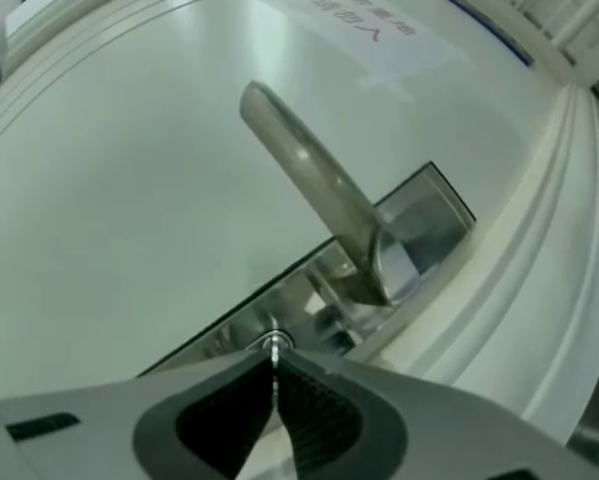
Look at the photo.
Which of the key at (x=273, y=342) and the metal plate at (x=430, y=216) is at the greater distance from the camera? metal plate
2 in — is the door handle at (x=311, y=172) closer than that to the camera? No.
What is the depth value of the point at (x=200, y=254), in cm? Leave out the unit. 14.6
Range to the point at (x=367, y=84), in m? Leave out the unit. 0.207
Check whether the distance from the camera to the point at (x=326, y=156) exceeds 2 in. Yes.
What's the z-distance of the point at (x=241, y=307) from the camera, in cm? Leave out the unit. 13.6
